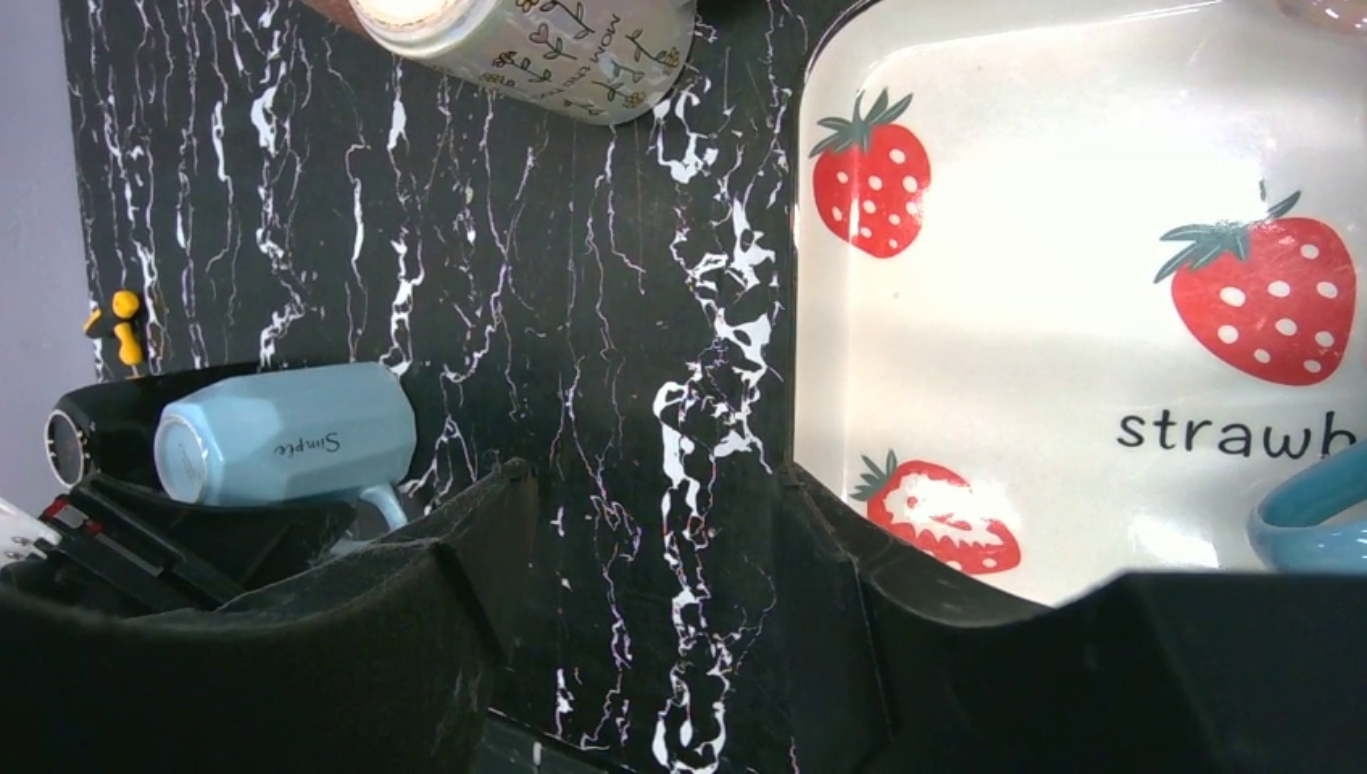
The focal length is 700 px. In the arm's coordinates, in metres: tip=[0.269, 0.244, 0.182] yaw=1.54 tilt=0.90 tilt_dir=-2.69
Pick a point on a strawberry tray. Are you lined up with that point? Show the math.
Strawberry tray: pixel (1079, 224)
Spot straight below the gripper: (858, 400)
Gap right in the picture ~ 0.078 m
Gap up in the picture ~ 0.066 m
Picture right, in the arm's axes = (cos(yaw), sin(yaw)) = (cos(1.54), sin(1.54)) = (0.031, 1.000)
Picture up, in the arm's axes = (-sin(yaw), cos(yaw)) = (-1.000, 0.031)
Move = gap right * picture right + gap up * picture up = 0.078 * (0.031, 1.000) + 0.066 * (-1.000, 0.031) = (-0.064, 0.080) m
Goal = tip + move = (0.269, 0.244) + (-0.064, 0.080) = (0.205, 0.324) m
Distance to move = sqrt((-0.064)**2 + 0.080**2) = 0.102 m
Lined up (within 0.02 m)? 0.102 >= 0.02, so no
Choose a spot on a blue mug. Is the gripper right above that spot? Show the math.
Blue mug: pixel (282, 436)
Spot straight below the gripper: (858, 400)
Gap right in the picture ~ -0.271 m
Gap up in the picture ~ -0.025 m
Picture right, in the arm's axes = (cos(yaw), sin(yaw)) = (cos(1.54), sin(1.54)) = (0.031, 1.000)
Picture up, in the arm's axes = (-sin(yaw), cos(yaw)) = (-1.000, 0.031)
Move = gap right * picture right + gap up * picture up = -0.271 * (0.031, 1.000) + (-0.025) * (-1.000, 0.031) = (0.017, -0.272) m
Goal = tip + move = (0.269, 0.244) + (0.017, -0.272) = (0.286, -0.028) m
Distance to move = sqrt(0.017**2 + (-0.272)**2) = 0.273 m
Lined up (within 0.02 m)? 0.273 >= 0.02, so no
